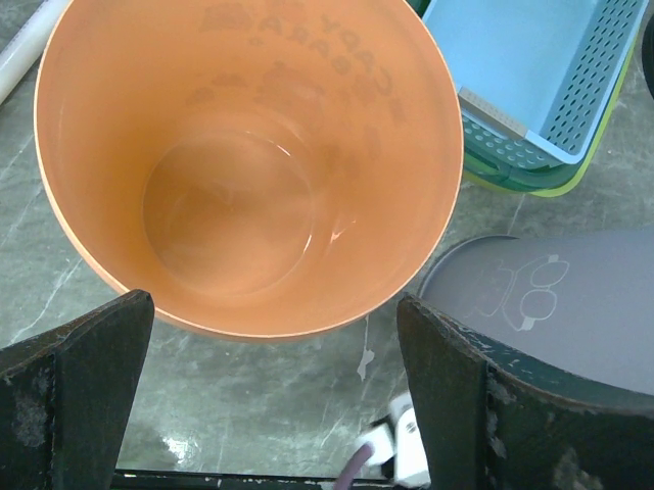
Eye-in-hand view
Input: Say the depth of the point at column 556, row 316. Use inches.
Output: About 14.5 inches from the camera.
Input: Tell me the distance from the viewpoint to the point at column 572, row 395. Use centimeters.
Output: The depth is 6.9 centimeters.
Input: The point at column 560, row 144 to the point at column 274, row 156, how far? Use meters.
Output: About 0.313 meters, straight-line.
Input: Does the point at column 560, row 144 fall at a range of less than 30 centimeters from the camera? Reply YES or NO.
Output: NO
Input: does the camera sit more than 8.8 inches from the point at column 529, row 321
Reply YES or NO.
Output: YES
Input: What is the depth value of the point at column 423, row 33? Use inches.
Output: 10.8 inches from the camera.
